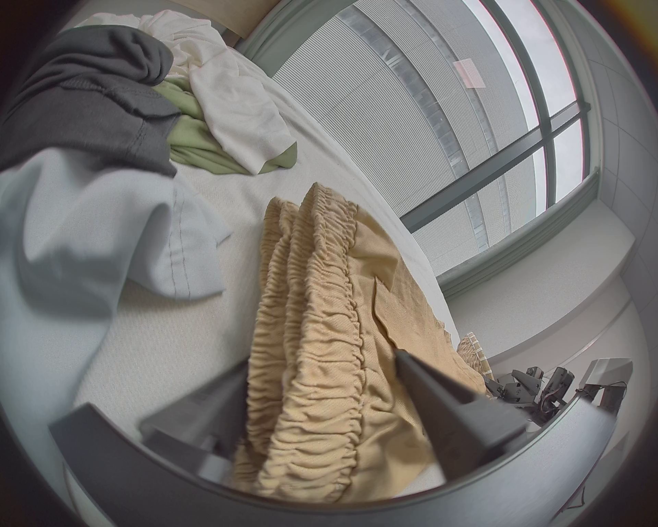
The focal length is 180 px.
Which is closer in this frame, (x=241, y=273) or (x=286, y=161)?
(x=241, y=273)

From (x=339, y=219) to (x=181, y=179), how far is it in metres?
0.10

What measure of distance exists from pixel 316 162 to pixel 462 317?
2.05 meters

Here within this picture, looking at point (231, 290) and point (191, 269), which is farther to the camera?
point (231, 290)

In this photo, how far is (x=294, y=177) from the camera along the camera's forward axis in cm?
19.7

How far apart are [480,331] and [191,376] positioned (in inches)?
84.37

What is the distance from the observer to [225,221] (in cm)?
9.7

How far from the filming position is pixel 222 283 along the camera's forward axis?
0.262 ft

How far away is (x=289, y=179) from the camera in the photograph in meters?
0.18

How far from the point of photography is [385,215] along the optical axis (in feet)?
1.85

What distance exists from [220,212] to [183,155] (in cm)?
5.3

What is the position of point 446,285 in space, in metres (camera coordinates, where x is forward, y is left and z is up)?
(1.558, -1.169, -0.217)

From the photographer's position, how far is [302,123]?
1.217ft

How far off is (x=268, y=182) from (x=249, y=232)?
2.80 inches

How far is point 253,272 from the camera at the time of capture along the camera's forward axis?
9.7cm

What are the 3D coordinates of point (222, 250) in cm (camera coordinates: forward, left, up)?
(8.8, 5.7, 0.7)

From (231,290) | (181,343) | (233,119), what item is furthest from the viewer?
(233,119)

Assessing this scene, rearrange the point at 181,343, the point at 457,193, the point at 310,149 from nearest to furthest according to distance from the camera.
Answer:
the point at 181,343 < the point at 310,149 < the point at 457,193

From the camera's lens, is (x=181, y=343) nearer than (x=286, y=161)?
Yes

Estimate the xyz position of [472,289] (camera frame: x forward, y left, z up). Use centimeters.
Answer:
(159.1, -156.6, -27.8)

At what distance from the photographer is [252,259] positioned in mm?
101

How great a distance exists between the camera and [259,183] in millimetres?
142

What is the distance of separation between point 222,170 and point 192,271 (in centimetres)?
9.5
